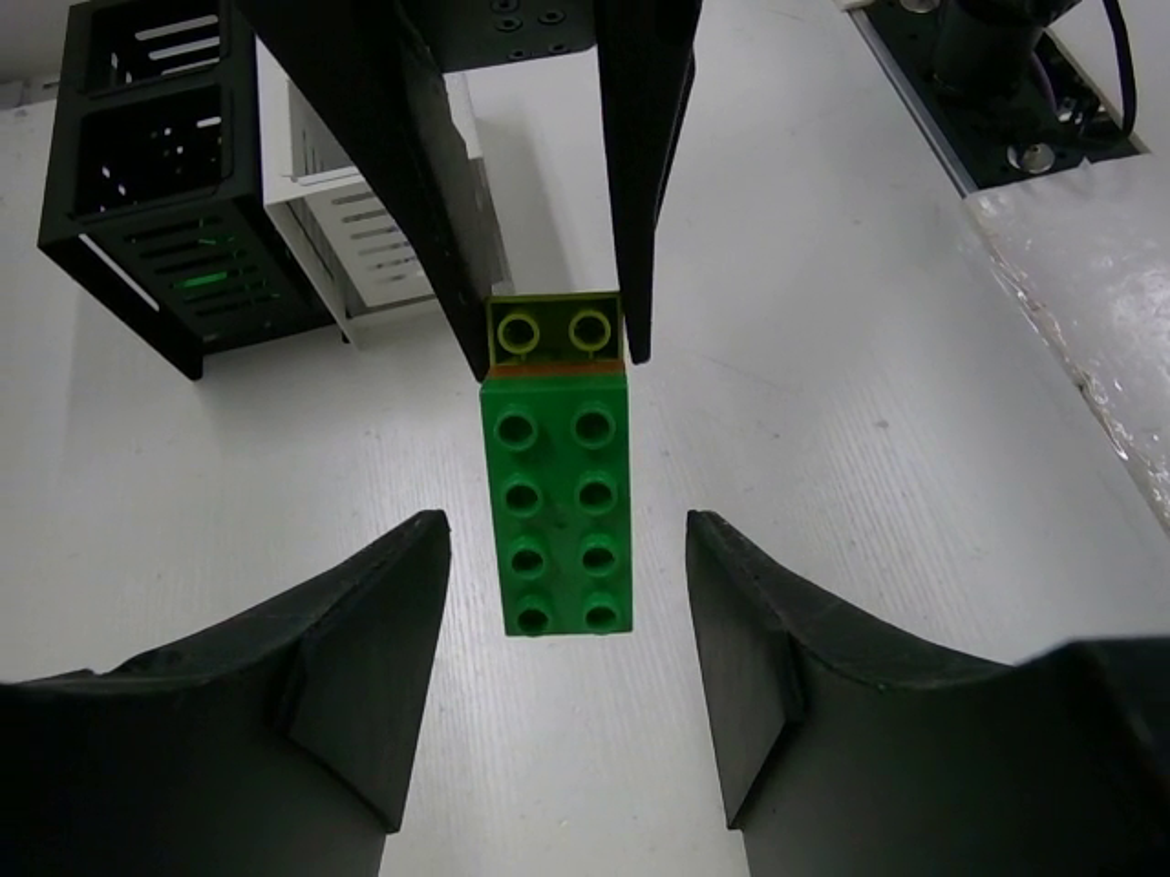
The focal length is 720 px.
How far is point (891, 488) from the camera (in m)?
0.391
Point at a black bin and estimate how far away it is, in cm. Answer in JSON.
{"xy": [139, 183], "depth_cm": 40.7}
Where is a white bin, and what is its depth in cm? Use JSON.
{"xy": [368, 240], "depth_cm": 38.6}
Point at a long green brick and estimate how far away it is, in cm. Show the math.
Position in the image: (556, 519)
Opposite edges: (492, 507), (629, 502)
Apparent size = √((629 − 492)² + (507 − 502)²) = 137 px
Actual size ≈ 3.0 cm
Depth = focal length × actual size ÷ apparent size = 720 × 3.0 ÷ 137 = 15.8 cm
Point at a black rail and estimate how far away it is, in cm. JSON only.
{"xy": [1024, 110], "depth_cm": 49.1}
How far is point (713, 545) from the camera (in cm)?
12.0
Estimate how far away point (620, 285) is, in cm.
15.8
